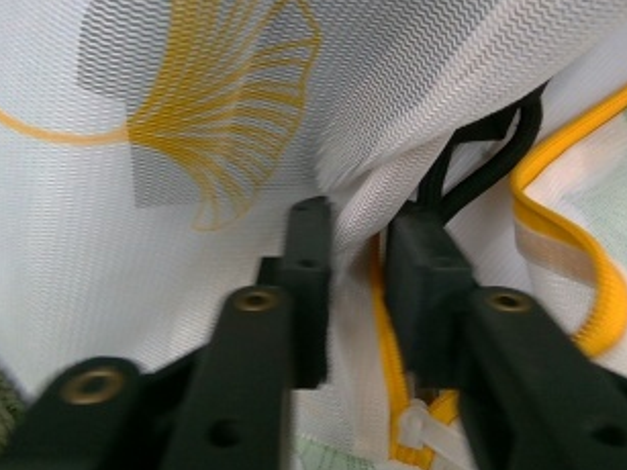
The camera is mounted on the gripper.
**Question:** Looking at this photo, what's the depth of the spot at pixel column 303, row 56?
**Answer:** I'd say 3.7 in.

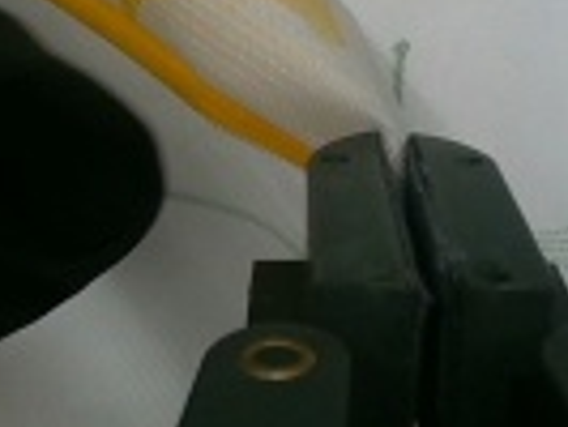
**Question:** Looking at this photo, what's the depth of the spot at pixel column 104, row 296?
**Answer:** I'd say 5.8 in.

